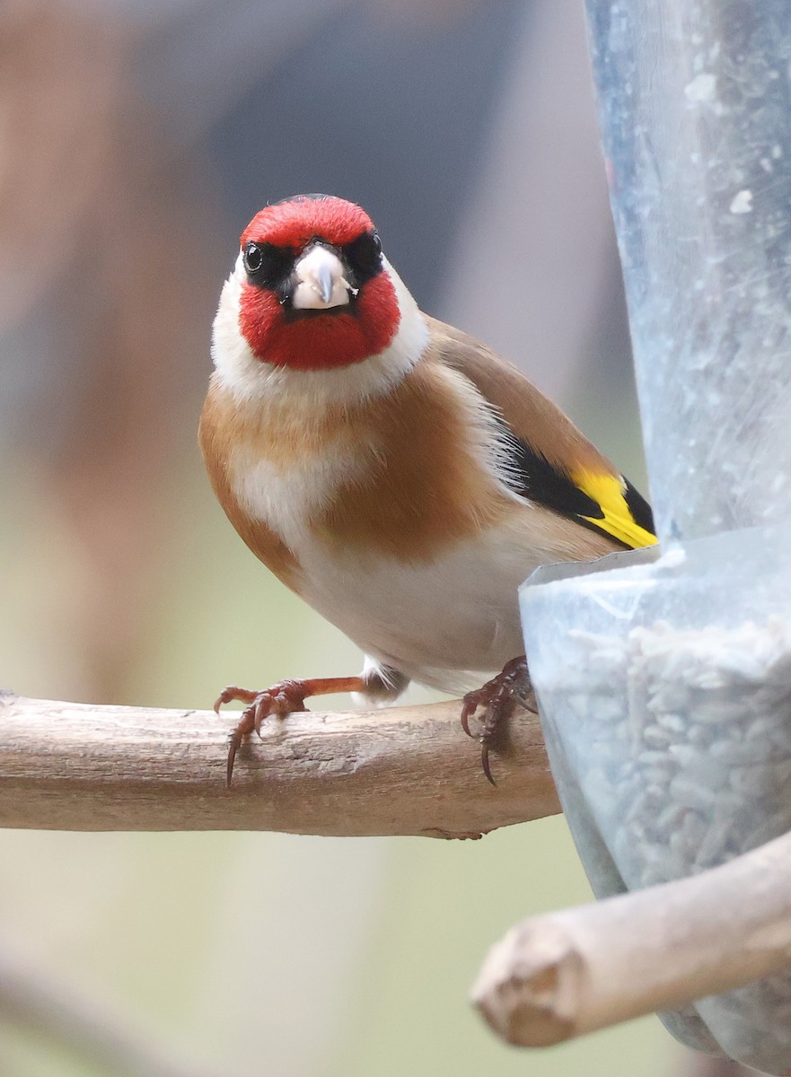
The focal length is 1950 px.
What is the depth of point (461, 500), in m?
0.294
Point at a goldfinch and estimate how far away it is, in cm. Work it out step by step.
Position in the image: (389, 467)
Opposite edges: (256, 216), (522, 699)
Apparent size = sqrt((522 - 256)**2 + (699 - 216)**2) = 551 px
Real size ~ 8.5 cm
Distance = focal length * real size / apparent size = 1950 * 8.5 / 551 = 30.1 cm
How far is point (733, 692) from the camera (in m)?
0.198
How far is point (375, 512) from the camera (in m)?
0.291
